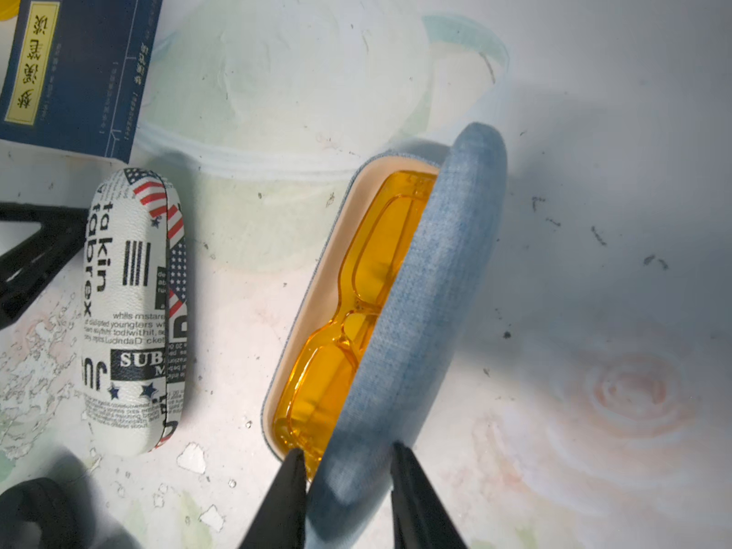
Operator: What is the depth value of the surface at 353,193 in cm? Just the number.
Robot: 17.2
Operator: What's the depth to the surface at 582,502 in cm? Just the number.
Robot: 14.7
Operator: Measure the surface at 689,461 to the surface at 179,75, straight line. I need it in cm. Just the number.
Robot: 35.1
Operator: How far is the surface at 179,75 beyond the surface at 646,135 as seen from the camera in cm? Just the number.
Robot: 5.9
